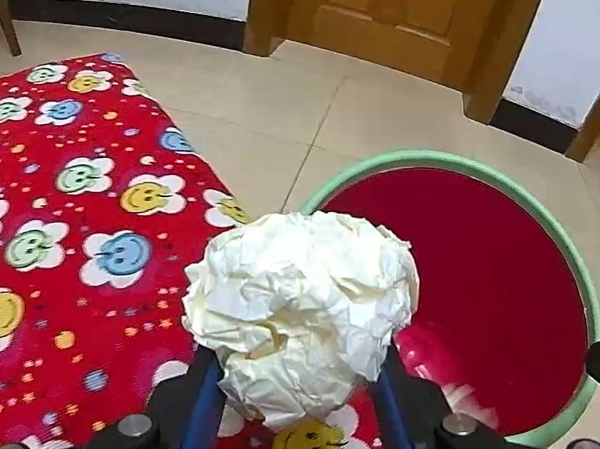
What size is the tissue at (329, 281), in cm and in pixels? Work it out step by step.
Real size ≈ 5.4 cm
Edge pixels: (221, 364), (393, 234)
Apparent size = sqrt((393 - 221)^2 + (364 - 234)^2) = 216 px
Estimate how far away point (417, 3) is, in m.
1.48
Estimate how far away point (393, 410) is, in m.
0.09
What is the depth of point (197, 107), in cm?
131.2
